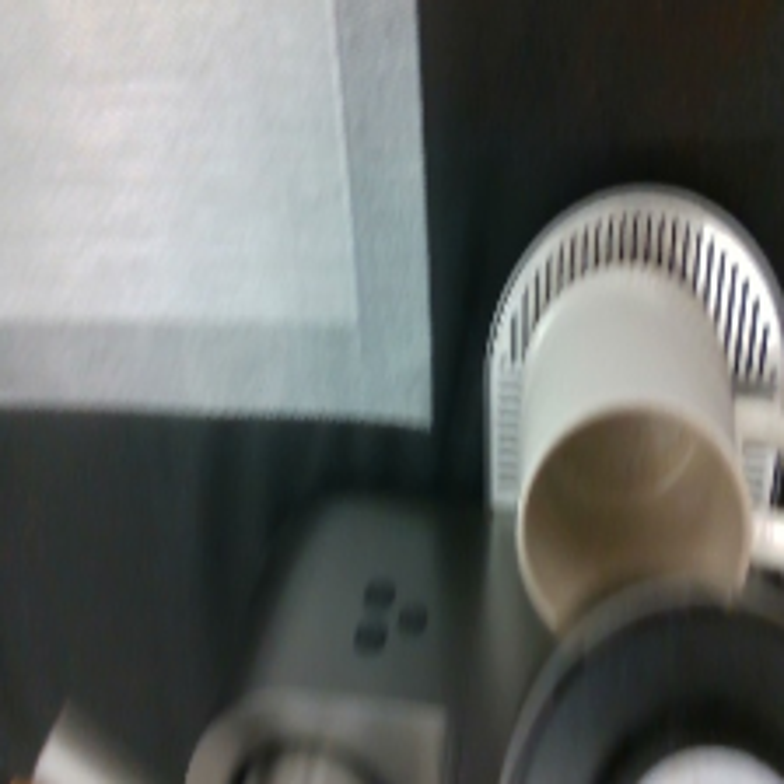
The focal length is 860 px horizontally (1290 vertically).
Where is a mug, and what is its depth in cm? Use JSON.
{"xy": [631, 432], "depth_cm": 43.9}
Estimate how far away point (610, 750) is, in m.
0.24
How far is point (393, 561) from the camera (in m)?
0.46
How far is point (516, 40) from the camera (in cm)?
41.0
